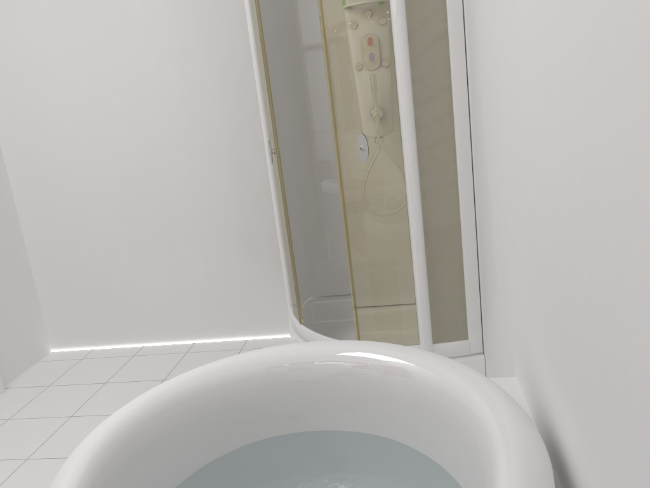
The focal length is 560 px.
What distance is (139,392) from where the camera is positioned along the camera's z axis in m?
2.87

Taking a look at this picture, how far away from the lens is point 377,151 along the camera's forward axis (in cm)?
213

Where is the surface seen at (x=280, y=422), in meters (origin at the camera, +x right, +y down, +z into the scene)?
(-0.12, 0.49, 1.53)

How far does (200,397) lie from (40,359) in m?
2.50

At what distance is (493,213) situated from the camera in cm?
173

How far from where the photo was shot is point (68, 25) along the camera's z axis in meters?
3.06

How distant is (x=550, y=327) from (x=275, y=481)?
2.39 feet

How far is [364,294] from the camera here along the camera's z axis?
2297 millimetres

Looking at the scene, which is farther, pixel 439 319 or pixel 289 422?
pixel 439 319

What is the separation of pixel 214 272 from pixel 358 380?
1.98 meters

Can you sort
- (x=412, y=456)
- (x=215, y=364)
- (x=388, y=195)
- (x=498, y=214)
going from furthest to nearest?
(x=388, y=195) → (x=498, y=214) → (x=215, y=364) → (x=412, y=456)

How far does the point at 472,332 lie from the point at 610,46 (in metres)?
1.72

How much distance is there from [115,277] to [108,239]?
23 centimetres

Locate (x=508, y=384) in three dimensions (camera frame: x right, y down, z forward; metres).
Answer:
(0.50, 0.39, 1.55)

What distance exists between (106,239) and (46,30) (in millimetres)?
1192

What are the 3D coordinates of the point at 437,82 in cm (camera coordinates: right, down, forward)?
(41, -59, 205)

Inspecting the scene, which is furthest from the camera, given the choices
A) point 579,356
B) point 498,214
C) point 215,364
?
point 498,214

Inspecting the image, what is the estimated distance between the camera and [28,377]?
10.6 ft

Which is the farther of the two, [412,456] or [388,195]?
[388,195]

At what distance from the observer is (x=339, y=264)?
317cm

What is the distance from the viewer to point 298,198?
311 centimetres

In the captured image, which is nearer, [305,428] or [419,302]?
[305,428]

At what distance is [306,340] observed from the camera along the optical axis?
2651 mm
